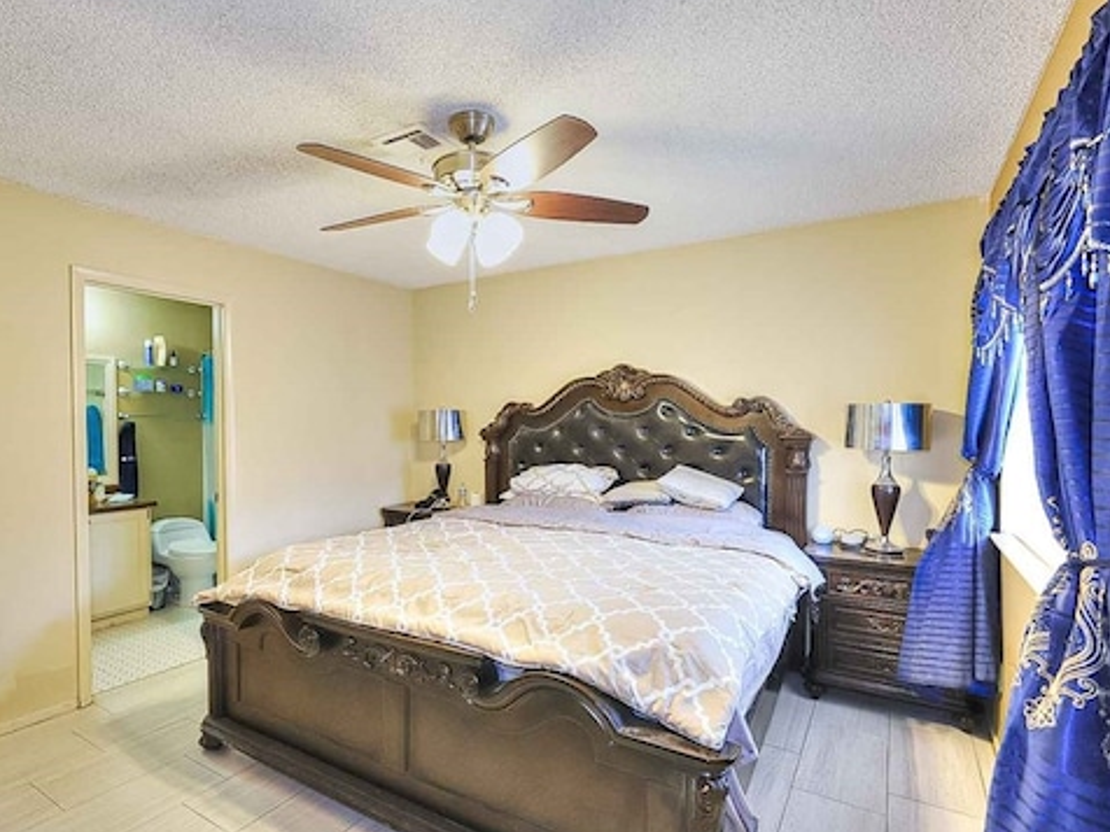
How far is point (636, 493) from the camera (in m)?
3.459
